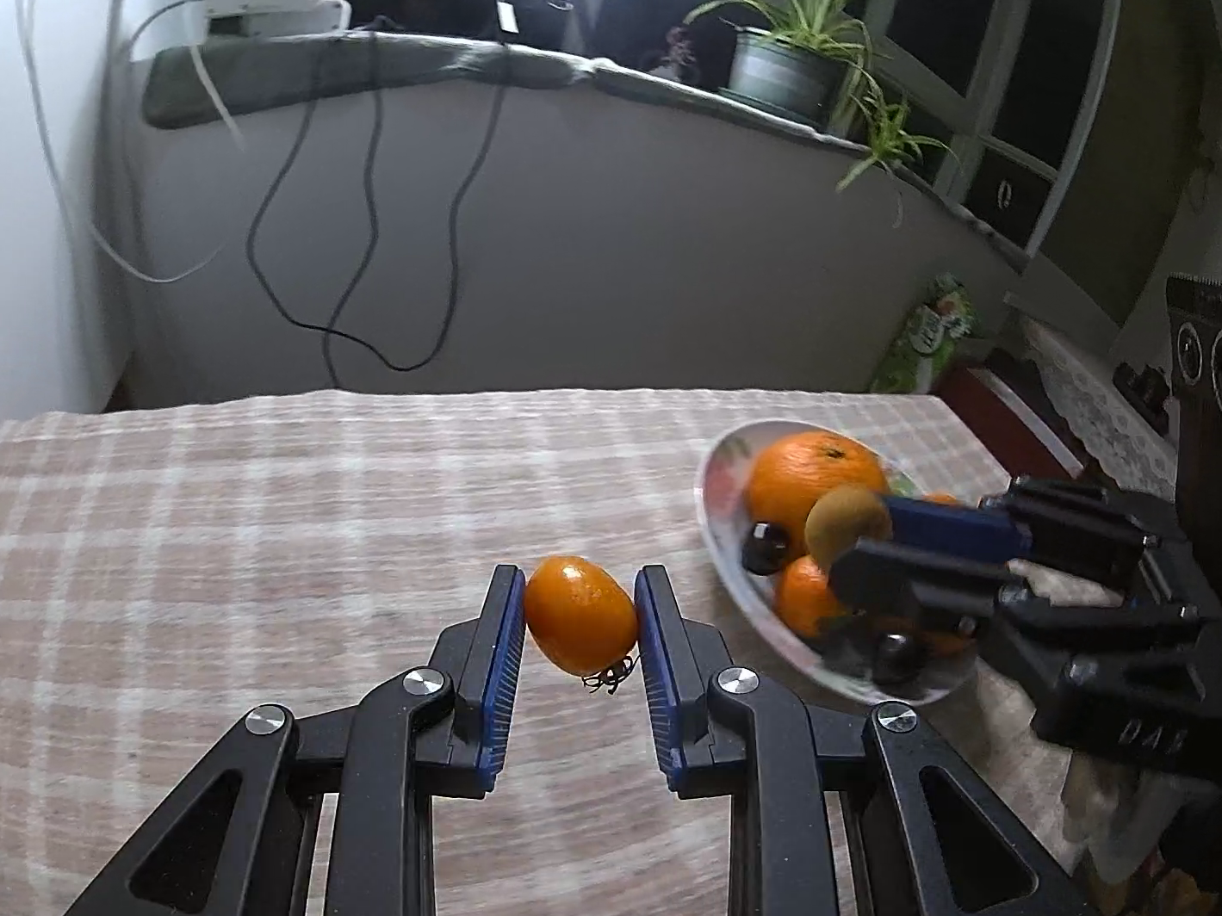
Can you tell me which is farther away, the green packet or the checked tablecloth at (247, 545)?
green packet
Hey, how wide's the small orange tomato in cm?
2.8
From the camera's point of view, which is nearer: the bowl or the kiwi?
kiwi
please estimate depth for the small orange tomato
Report lengths in cm.
10.9
What distance separates the green packet at (932, 334) from the kiwi at (846, 521) in cm?
90.8
